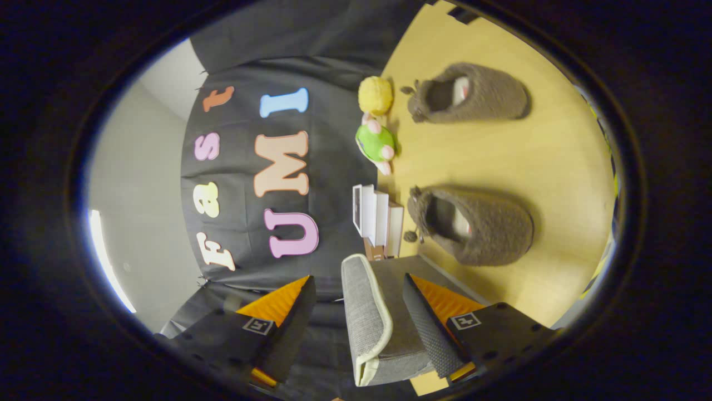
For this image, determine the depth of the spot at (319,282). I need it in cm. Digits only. 100.7
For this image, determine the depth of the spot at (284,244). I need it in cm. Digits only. 96.7
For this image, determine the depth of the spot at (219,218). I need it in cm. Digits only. 89.0
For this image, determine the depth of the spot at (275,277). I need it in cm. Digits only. 97.6
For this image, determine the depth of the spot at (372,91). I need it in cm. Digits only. 46.7
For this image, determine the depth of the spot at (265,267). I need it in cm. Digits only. 98.6
